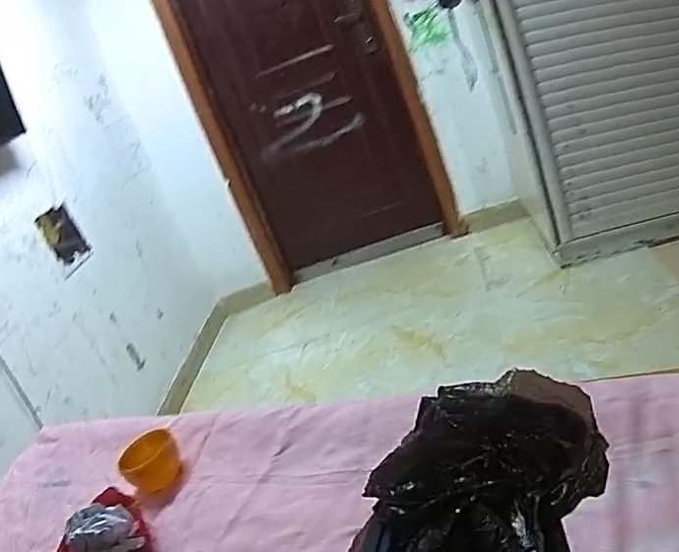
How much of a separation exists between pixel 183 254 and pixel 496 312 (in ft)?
4.753

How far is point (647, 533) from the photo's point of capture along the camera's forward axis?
18.3 centimetres

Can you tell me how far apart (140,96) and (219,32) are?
426mm

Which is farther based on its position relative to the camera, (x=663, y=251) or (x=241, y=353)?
(x=241, y=353)

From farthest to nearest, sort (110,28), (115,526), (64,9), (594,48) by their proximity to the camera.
(110,28)
(64,9)
(594,48)
(115,526)

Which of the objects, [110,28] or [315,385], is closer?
[315,385]

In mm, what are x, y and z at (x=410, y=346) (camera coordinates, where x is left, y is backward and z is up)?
(-226, -1912, -224)

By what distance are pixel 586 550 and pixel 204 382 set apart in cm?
221.1

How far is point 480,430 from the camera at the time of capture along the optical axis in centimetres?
10.9

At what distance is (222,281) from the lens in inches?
110.84

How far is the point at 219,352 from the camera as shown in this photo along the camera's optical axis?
250.5 centimetres

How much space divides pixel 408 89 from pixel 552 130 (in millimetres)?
747

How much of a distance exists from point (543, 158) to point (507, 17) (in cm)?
47.9

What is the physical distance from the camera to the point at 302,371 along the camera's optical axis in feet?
6.747

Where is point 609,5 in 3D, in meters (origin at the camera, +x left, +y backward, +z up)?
(-0.781, -1.631, 0.887)

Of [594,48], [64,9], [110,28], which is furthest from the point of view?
[110,28]

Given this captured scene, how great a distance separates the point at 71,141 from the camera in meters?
2.032

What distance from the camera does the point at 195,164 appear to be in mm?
2596

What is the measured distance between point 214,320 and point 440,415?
105.59 inches

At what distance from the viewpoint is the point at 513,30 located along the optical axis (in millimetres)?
1702

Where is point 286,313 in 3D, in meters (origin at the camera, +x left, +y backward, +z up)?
(0.225, -2.561, -0.156)

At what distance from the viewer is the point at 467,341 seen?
1808mm
